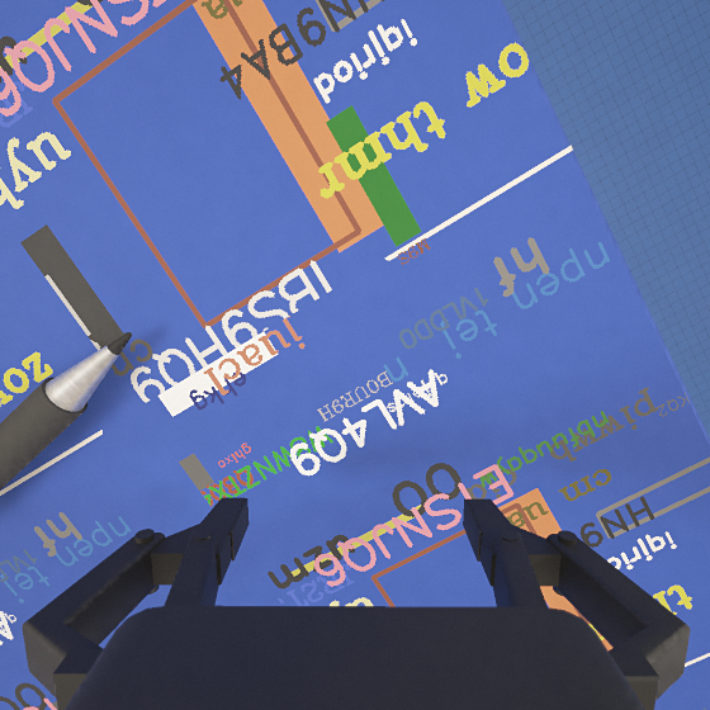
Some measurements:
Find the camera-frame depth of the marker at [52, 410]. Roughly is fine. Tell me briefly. Roughly 15 cm.
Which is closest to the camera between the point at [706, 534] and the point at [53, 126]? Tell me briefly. That's the point at [53, 126].
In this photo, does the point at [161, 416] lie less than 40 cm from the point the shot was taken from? yes
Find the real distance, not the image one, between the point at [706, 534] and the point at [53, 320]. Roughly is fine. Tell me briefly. About 25 cm.
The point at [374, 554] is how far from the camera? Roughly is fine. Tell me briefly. It's roughly 18 cm from the lens.
